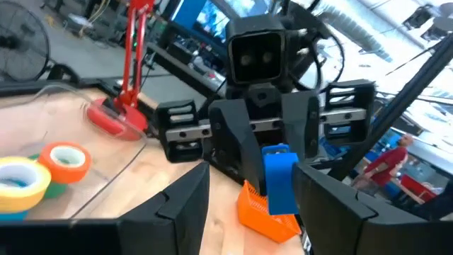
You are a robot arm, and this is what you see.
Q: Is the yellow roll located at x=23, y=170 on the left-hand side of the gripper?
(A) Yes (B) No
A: (A)
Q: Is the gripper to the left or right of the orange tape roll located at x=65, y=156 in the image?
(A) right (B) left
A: (A)
